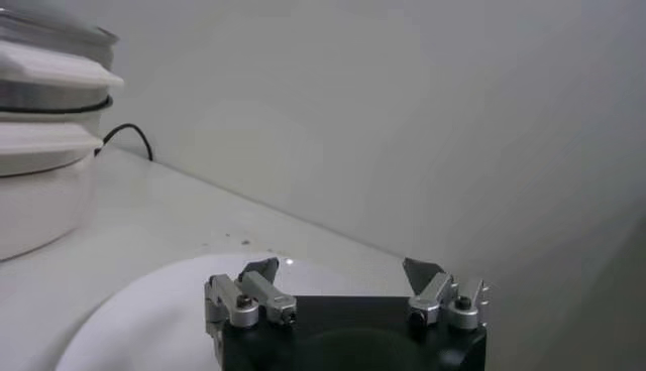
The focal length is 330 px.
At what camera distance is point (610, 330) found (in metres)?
0.571

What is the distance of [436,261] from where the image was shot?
599 mm

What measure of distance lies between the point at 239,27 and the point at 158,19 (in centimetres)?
15.9

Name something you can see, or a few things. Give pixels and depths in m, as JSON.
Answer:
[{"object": "white plate", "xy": [152, 313], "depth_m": 0.291}]

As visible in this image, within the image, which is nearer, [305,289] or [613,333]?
[305,289]

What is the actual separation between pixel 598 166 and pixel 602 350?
0.338m

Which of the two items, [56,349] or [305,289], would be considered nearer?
[56,349]

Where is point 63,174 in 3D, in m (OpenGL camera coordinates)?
(-0.263, 0.012, -0.326)

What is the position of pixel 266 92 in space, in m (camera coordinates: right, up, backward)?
(-0.106, 0.167, -0.583)

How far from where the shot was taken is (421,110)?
539mm

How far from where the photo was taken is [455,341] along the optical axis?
0.445 feet

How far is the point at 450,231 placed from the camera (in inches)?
22.80

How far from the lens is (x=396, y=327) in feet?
0.472

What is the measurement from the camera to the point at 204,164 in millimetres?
642

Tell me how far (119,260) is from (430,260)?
483 millimetres

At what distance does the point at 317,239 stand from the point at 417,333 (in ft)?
1.417

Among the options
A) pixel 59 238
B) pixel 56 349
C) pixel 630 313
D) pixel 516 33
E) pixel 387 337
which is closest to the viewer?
pixel 387 337

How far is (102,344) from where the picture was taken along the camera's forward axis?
9.62 inches
